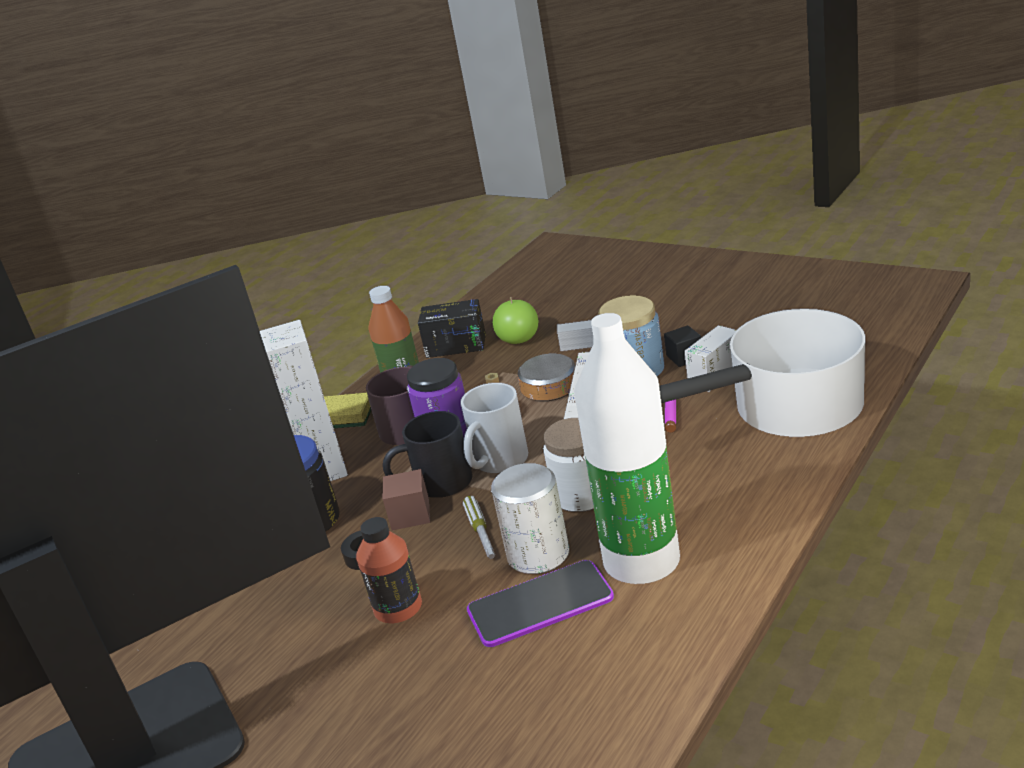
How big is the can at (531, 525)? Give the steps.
Actual size ~ 12.6 cm
Edges: (519, 464), (541, 572)
Size in pixels = sqrt((541 - 519)**2 + (572 - 464)**2) = 110 px
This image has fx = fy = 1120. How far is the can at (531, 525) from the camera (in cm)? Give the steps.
Depth = focal length * actual size / size in pixels = 1120 * 12.6 / 110 = 128.3 cm
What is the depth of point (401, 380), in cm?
161.5
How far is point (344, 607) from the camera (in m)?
1.297
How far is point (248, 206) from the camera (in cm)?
457.0
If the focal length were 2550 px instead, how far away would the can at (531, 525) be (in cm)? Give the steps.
Depth = focal length * actual size / size in pixels = 2550 * 12.6 / 110 = 292.1 cm
